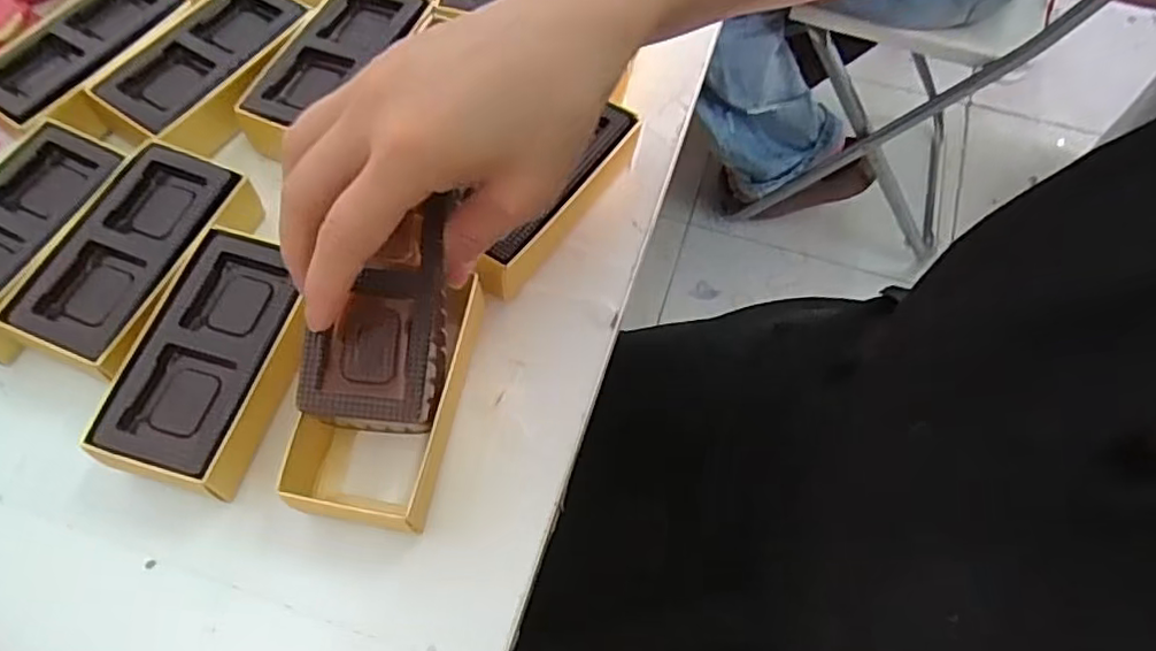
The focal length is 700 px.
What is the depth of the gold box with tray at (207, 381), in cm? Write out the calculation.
Edge pixels: (268, 241), (147, 476)
Actual size ≈ 11.8 cm
Size in the image = √((268 − 147)² + (476 − 241)²) = 264 px
Depth = focal length × actual size ÷ size in the image = 700 × 11.8 ÷ 264 = 31.3 cm
